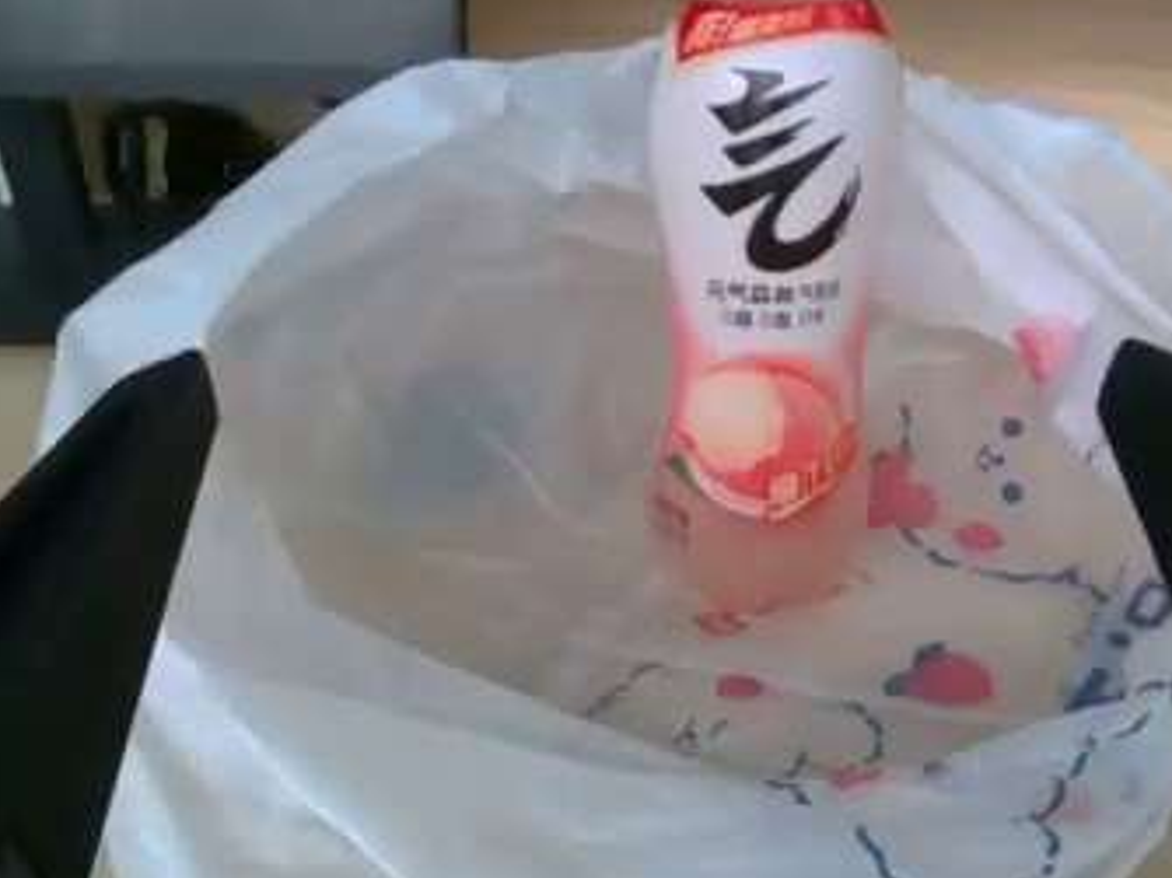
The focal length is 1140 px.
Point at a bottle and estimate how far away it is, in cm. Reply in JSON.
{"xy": [778, 110], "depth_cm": 25.5}
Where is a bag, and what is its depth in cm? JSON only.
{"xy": [505, 778], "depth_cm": 23.7}
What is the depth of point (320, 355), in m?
0.318
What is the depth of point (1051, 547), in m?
0.338
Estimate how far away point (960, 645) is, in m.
0.313
